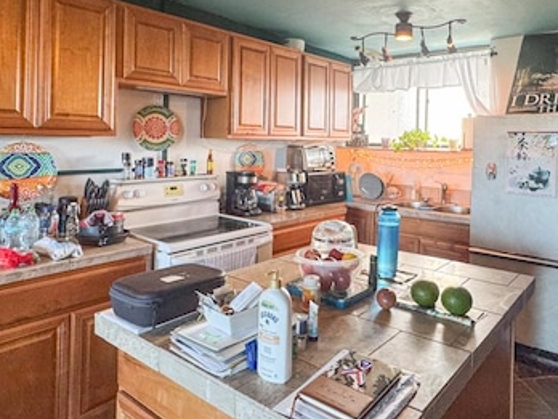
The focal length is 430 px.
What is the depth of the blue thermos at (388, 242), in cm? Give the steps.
Edge pixels: (389, 205), (387, 280)
Actual span across the line of sight ≈ 30.1 cm
Apparent span = √((389 - 387)² + (280 - 205)²) = 75 px
Distance from the camera = focal length × actual span / apparent span = 430 × 30.1 / 75 = 172.6 cm
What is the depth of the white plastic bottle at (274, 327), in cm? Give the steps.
Edge pixels: (277, 271), (273, 384)
Actual span across the line of sight ≈ 25.7 cm
Apparent span = √((277 - 273)² + (384 - 271)²) = 113 px
Distance from the camera = focal length × actual span / apparent span = 430 × 25.7 / 113 = 97.8 cm
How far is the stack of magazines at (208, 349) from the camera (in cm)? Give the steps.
Edge pixels: (169, 337), (247, 357)
Actual span across the line of sight ≈ 19.9 cm
Apparent span = √((247 - 169)² + (357 - 337)²) = 81 px
Distance from the camera = focal length × actual span / apparent span = 430 × 19.9 / 81 = 105.6 cm
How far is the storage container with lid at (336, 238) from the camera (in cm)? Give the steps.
Edge pixels: (311, 236), (356, 236)
Actual span across the line of sight ≈ 17.9 cm
Apparent span = 356 - 311 = 45 px
Distance from the camera = focal length × actual span / apparent span = 430 × 17.9 / 45 = 171.0 cm
